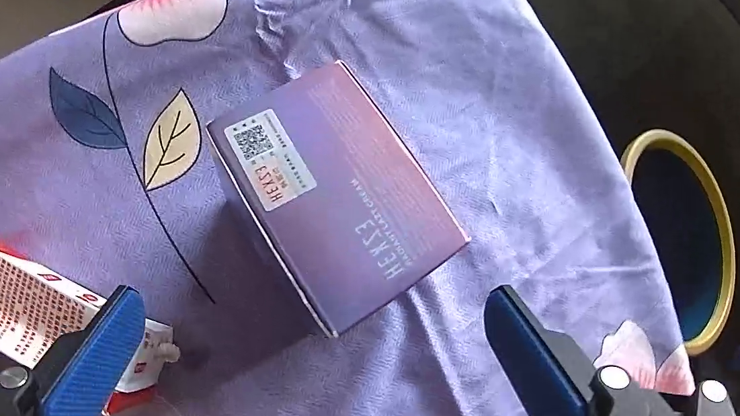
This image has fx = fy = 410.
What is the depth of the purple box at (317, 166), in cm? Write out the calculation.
Actual size ≈ 7.5 cm
Edges: (270, 93), (400, 293)
Size in pixels = √((400 − 270)² + (293 − 93)²) = 239 px
Distance from the camera = focal length × actual size / size in pixels = 410 × 7.5 / 239 = 12.9 cm
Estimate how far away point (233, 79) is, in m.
0.217
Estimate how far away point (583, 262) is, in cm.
20.5
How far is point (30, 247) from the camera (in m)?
0.173
